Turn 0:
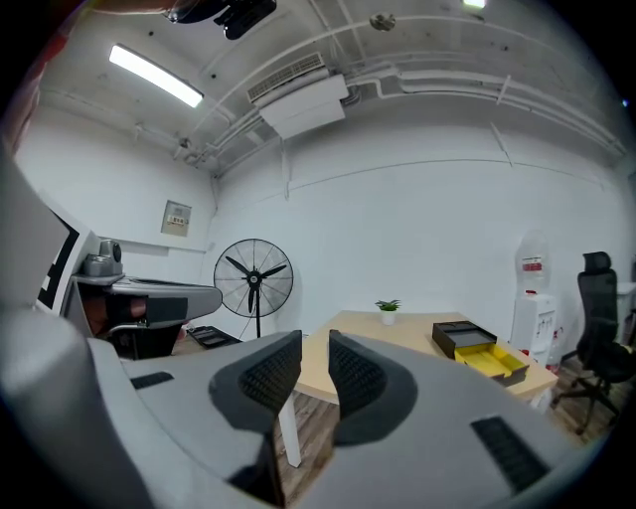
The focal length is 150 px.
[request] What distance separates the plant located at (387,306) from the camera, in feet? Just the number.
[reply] 2.9
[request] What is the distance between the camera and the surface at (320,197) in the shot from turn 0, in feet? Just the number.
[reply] 5.0
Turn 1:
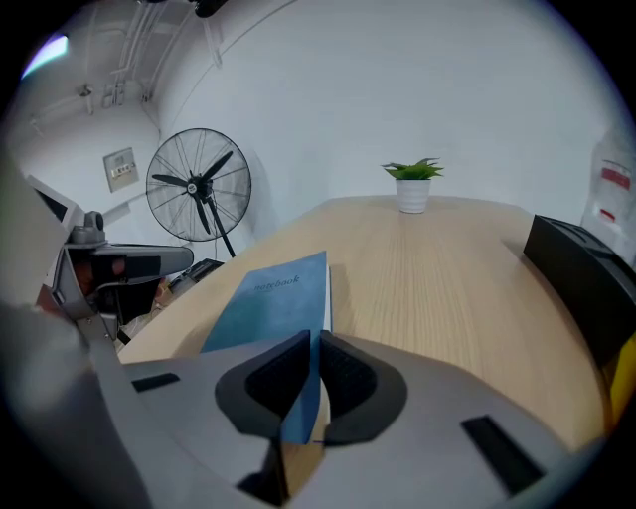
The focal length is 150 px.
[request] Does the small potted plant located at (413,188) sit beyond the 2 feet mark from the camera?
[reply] No.
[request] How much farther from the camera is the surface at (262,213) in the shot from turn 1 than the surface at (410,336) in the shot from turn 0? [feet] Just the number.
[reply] 1.4
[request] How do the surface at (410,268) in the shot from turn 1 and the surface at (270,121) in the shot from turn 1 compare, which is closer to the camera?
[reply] surface at (410,268) in the shot from turn 1
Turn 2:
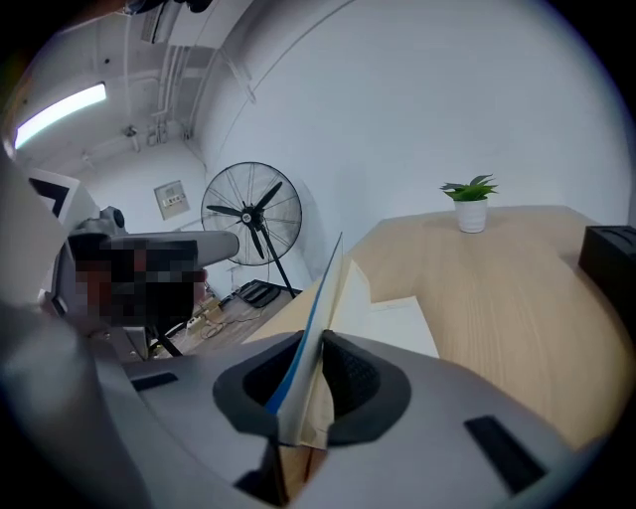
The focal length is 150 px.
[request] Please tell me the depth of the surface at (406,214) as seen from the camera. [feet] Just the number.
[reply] 2.3
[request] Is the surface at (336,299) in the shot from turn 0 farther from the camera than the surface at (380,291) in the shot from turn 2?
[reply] Yes.
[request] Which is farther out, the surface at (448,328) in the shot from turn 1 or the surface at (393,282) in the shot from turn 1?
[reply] surface at (393,282) in the shot from turn 1
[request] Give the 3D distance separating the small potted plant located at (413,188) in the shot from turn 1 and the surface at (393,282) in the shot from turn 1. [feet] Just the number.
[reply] 1.0
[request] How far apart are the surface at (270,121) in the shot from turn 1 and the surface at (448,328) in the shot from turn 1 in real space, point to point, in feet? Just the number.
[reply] 3.7
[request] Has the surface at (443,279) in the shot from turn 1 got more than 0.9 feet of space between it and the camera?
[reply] No.
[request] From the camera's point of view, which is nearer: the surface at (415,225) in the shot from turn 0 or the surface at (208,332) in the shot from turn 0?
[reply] surface at (415,225) in the shot from turn 0
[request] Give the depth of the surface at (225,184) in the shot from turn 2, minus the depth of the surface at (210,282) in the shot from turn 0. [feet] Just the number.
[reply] -4.4
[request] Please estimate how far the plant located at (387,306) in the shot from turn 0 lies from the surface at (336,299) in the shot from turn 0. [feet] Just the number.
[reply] 1.8
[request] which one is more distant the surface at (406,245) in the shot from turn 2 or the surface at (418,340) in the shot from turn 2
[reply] surface at (406,245) in the shot from turn 2
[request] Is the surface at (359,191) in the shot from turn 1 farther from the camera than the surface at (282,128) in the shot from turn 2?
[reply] No.
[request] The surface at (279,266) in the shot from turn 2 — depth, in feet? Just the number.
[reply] 4.0
